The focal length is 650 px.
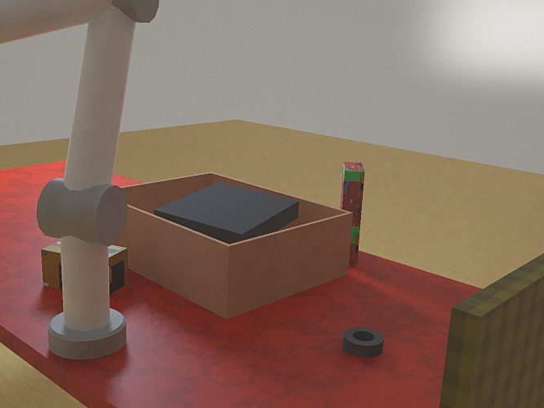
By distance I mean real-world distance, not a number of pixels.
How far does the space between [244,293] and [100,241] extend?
27.8cm

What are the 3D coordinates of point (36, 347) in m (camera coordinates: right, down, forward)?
(-0.328, 0.200, 0.903)

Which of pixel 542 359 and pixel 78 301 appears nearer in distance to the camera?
pixel 542 359

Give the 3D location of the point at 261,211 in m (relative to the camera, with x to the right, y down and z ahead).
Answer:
(-0.020, 0.014, 1.170)

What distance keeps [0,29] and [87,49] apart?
0.409 ft

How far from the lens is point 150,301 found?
1.067 metres

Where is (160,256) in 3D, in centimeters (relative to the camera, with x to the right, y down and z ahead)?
(-19.1, 9.0, 112.0)

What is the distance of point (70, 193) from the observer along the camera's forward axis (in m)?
0.838

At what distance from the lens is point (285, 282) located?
1.098m

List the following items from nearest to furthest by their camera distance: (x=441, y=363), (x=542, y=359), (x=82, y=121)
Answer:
(x=542, y=359) → (x=82, y=121) → (x=441, y=363)

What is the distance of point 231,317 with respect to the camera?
1.022 m

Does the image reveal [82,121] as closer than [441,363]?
Yes

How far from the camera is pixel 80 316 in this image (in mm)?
877

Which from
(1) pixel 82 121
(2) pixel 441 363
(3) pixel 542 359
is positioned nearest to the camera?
(3) pixel 542 359

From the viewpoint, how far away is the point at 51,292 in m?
1.084

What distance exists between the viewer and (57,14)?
0.801 meters

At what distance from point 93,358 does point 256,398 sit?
9.14 inches

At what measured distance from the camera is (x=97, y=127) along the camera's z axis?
0.846 m

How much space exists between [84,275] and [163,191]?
1.708 ft

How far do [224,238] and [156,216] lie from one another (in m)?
0.127

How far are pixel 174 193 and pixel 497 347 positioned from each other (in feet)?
3.320

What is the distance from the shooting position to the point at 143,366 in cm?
86.8
